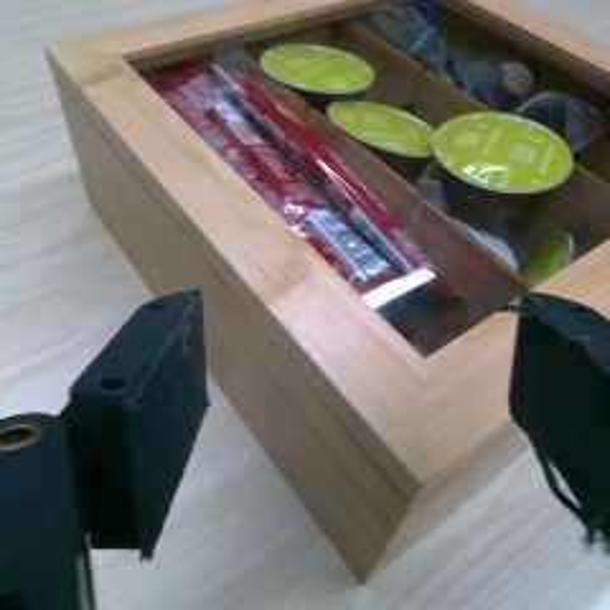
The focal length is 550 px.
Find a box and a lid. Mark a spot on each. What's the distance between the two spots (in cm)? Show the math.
Box: at (369, 400), depth ~ 13.2 cm
Lid: at (499, 151), depth ~ 21.2 cm
Gap across the image ~ 10.0 cm
Depth gap = 21.2 - 13.2 = 8.0 cm
Straight-line distance = sqrt(gap across the image**2 + depth gap**2) = sqrt(10.0**2 + 8.0**2) = 12.8 cm
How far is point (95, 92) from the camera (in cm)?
20.8
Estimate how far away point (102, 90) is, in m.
0.209
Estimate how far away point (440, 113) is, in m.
0.263
